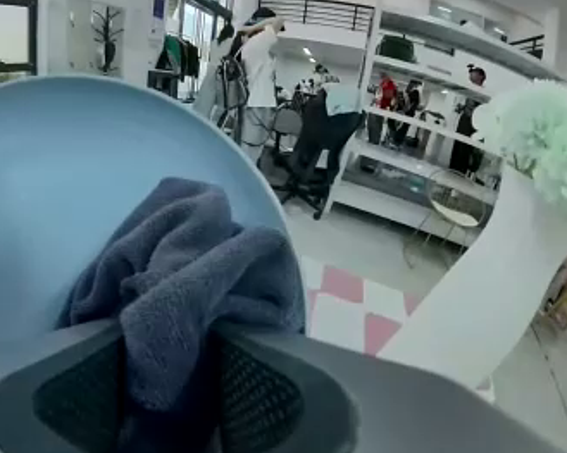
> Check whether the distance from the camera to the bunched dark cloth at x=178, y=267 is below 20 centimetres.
Yes
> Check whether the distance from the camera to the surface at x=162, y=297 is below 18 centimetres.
Yes
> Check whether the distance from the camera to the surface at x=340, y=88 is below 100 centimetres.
No
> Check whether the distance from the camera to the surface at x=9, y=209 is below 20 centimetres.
Yes
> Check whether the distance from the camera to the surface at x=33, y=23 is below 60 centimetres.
No
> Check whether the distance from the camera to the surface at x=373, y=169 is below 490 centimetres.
Yes
